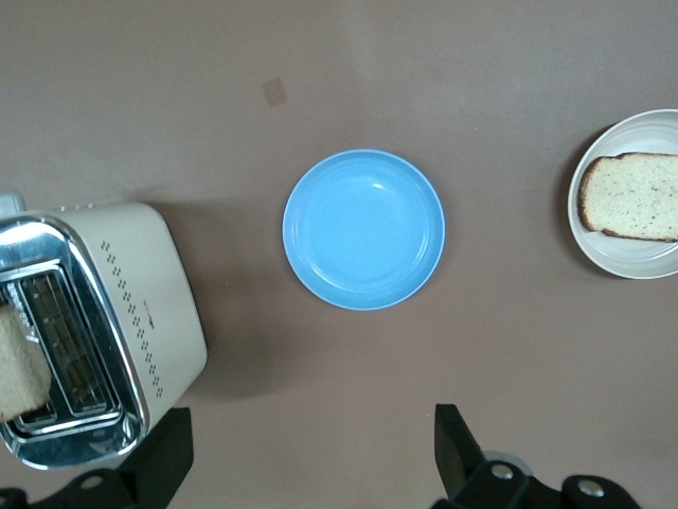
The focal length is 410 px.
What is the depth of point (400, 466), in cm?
59.4
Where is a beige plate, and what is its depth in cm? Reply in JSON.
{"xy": [637, 129], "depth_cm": 48.0}
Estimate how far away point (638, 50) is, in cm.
47.2
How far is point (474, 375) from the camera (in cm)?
56.0
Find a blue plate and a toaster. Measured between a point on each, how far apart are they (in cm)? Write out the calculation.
Blue plate: at (363, 228), depth ≈ 51.9 cm
Toaster: at (117, 308), depth ≈ 38.6 cm
Gap in the image plane ≈ 25.5 cm
Depth gap = 51.9 - 38.6 = 13.3 cm
Distance = √(gap in the image plane² + depth gap²) = √(25.5² + 13.3²) = 28.8 cm
